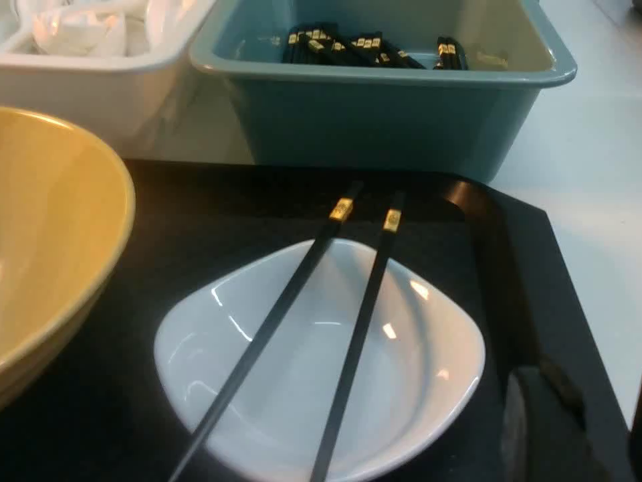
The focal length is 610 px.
Between the dish at (424, 362) and the surface at (612, 406), the one that lies farther from the camera is the dish at (424, 362).
The distance between the lens and the surface at (499, 391) is 11.3 inches.
Along the camera's viewing axis, the bowl at (4, 254) is 13.0 inches out.
For the chopsticks at (361, 322) versus the surface at (529, 63), closer to the camera is the chopsticks at (361, 322).
